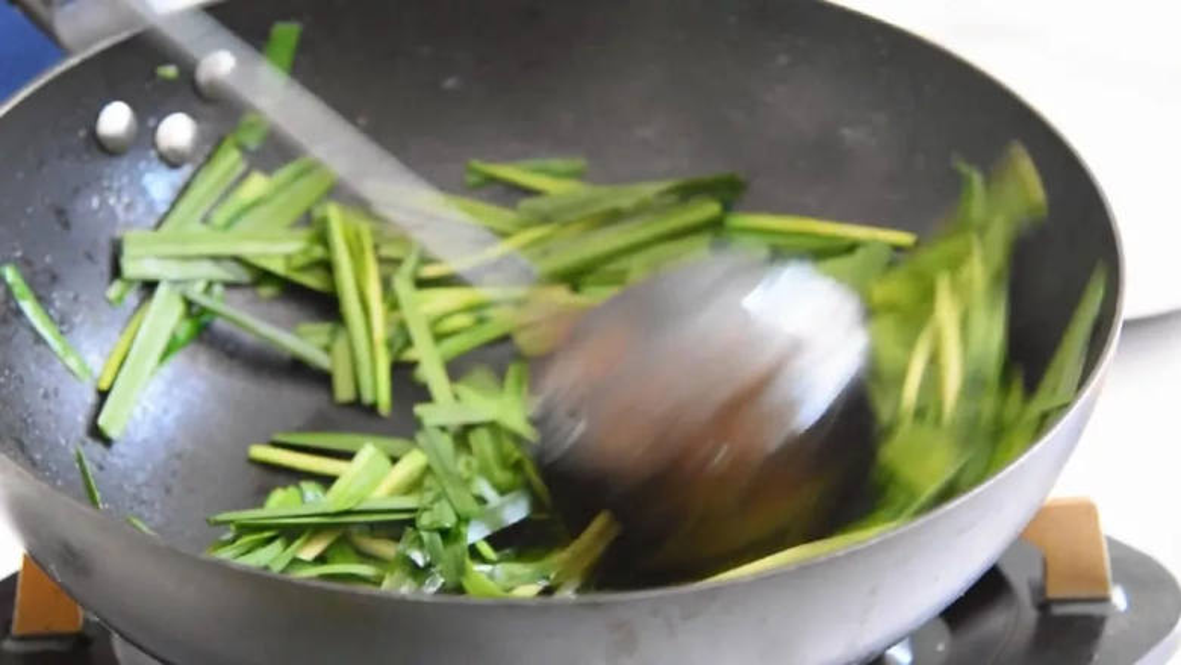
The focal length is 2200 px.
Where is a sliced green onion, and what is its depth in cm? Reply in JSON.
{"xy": [317, 509], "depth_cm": 51.4}
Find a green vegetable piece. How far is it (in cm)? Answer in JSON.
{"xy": [629, 197], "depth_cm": 59.3}
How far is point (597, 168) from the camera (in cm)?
59.9
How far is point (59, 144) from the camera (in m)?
0.530
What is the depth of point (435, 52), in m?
0.586
